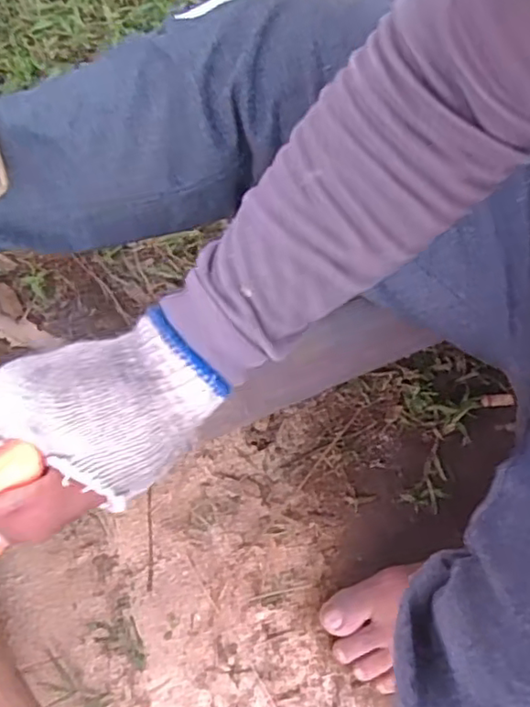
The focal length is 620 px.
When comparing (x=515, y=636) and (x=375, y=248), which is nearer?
(x=515, y=636)

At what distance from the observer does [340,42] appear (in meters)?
0.42

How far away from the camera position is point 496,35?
0.24 meters

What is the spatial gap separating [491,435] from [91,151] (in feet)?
1.44

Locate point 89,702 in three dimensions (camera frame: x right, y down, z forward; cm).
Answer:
(-14.1, 28.1, 50.8)

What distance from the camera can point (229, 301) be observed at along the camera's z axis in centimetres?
29.3

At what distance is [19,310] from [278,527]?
33.6 cm

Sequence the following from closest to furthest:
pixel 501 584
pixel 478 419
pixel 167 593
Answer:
pixel 501 584, pixel 167 593, pixel 478 419

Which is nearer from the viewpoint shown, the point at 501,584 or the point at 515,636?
the point at 515,636

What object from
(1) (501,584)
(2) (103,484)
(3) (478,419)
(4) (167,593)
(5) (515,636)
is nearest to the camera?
(5) (515,636)

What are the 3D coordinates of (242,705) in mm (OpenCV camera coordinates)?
(-18, 286, 510)

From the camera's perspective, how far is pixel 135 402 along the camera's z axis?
28.9 cm

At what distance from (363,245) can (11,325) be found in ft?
1.49

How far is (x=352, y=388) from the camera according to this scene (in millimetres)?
602

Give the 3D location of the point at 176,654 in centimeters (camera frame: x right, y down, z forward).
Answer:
(-7.3, 25.1, 52.5)

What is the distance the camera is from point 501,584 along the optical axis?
8.35 inches

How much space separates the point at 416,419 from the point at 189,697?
12.13 inches

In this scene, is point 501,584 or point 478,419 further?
point 478,419

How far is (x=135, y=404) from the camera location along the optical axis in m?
0.29

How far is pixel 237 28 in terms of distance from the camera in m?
0.42

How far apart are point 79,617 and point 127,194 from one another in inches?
13.95

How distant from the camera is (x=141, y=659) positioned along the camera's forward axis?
1.717 feet

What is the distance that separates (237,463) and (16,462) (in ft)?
1.05
